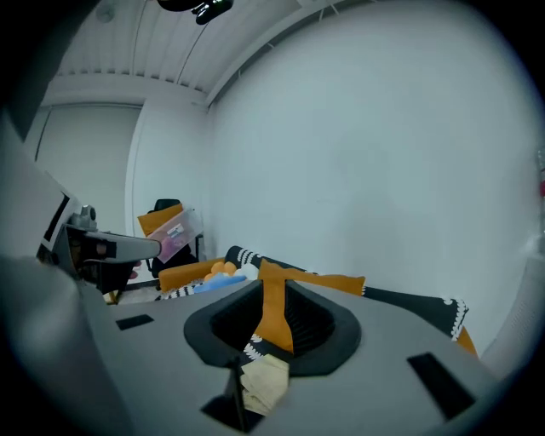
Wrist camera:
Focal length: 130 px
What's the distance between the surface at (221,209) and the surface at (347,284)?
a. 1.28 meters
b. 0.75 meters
a
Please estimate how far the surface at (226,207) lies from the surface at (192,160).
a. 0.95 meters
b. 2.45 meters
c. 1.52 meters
a
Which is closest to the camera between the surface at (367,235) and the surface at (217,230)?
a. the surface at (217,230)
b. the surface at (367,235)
b
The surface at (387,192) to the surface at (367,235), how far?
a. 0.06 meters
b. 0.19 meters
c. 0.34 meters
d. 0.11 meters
b
